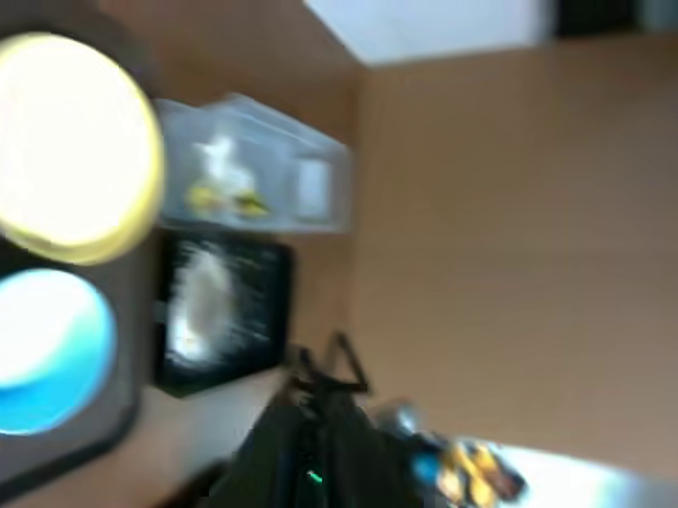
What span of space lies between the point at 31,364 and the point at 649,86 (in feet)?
3.38

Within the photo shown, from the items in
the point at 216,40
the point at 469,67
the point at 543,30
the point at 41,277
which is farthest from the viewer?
the point at 469,67

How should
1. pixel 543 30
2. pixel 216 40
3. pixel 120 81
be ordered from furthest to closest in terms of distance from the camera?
pixel 543 30 > pixel 216 40 > pixel 120 81

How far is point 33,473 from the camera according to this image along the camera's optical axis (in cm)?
36.5

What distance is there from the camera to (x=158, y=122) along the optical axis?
0.47 meters

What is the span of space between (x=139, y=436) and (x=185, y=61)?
426 millimetres

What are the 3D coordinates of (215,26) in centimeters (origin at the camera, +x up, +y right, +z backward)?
(28.8, -15.7, -56.6)

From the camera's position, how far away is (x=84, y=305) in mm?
382

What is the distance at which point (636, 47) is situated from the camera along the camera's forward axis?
0.87m

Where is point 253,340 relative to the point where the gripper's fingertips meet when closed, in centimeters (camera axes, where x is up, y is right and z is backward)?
(-9.5, -11.9, -57.9)

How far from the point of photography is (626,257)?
2.884 ft

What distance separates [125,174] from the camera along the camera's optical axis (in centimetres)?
43.9

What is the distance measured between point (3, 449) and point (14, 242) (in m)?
0.17

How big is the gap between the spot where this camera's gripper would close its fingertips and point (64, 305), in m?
0.36

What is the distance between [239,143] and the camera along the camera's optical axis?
62.0cm

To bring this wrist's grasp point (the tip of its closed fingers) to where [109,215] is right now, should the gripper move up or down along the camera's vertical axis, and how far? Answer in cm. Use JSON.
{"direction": "up", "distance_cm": 7.1}

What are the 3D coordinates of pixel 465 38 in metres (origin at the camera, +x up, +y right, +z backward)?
(0.427, 0.248, -0.928)

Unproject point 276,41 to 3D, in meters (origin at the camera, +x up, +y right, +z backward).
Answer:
(0.330, -0.099, -0.704)

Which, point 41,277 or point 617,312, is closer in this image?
point 41,277

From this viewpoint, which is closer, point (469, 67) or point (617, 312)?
point (617, 312)

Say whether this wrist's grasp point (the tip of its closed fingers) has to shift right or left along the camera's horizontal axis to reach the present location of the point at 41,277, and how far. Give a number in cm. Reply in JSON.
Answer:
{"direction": "left", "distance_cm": 22.7}

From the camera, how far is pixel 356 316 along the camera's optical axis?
1.06 m

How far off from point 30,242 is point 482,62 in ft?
2.97

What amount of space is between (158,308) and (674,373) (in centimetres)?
89.7

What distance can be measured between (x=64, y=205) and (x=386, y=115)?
0.79 metres

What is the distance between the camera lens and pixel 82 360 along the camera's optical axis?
0.39m

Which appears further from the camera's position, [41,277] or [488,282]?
[488,282]
